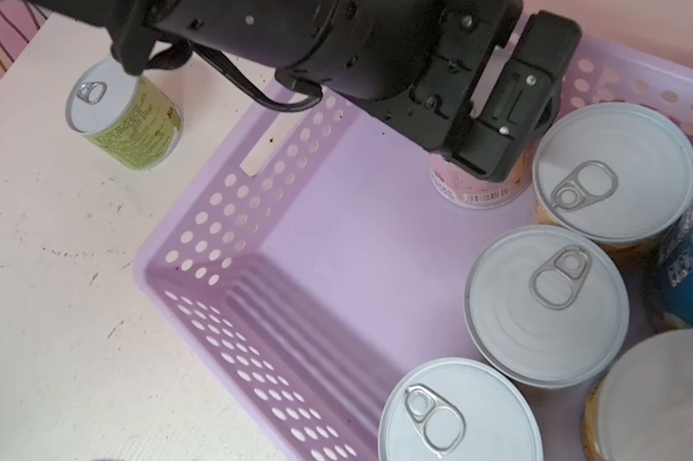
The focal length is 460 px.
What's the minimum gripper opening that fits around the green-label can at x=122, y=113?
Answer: The green-label can at x=122, y=113: about 3 inches.
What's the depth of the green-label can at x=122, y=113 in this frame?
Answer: Around 15 inches.
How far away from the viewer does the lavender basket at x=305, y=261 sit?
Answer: 14 inches or so.
